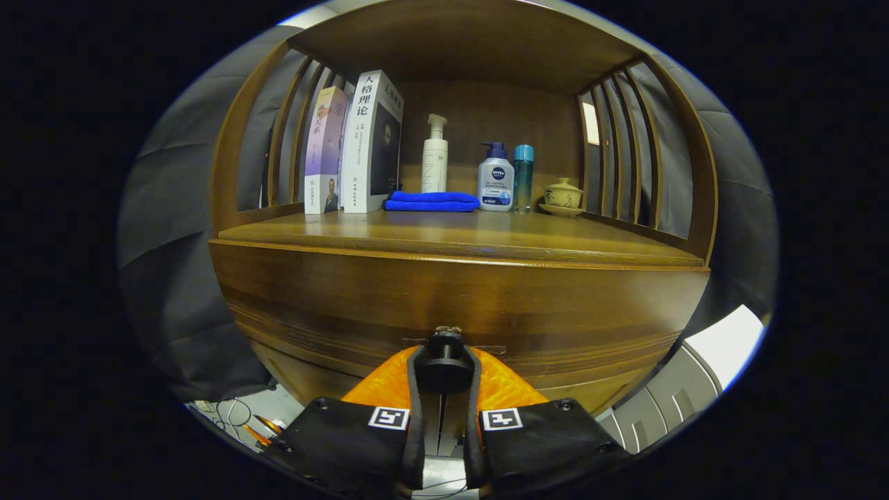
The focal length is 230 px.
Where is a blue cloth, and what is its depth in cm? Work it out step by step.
Pixel: (405, 202)
Edge pixels: (385, 200), (479, 202)
Size in the image = √((479 - 385)² + (202 - 200)²) = 94 px
Physical size ≈ 13.5 cm
Distance from the camera = focal length × physical size / size in the image = 230 × 13.5 / 94 = 33.0 cm
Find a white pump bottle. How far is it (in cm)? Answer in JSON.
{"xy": [433, 185], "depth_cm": 36.6}
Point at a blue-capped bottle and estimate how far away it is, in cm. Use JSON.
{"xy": [523, 153], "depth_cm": 33.2}
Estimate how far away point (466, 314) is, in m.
0.138
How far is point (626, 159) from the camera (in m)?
0.249
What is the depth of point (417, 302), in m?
0.138
